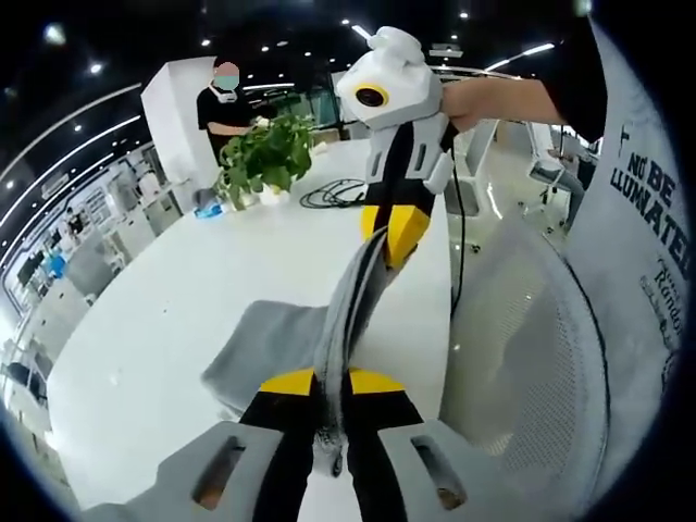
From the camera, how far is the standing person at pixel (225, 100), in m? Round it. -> About 1.19 m.
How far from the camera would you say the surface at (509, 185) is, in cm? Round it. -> About 228 cm.
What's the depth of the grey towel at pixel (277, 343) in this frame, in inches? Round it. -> About 13 in.
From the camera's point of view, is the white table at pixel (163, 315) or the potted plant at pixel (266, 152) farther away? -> The potted plant.
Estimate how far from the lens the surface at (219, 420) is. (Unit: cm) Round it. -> About 24 cm.
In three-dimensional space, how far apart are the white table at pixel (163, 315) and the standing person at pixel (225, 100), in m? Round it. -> About 1.58 m.
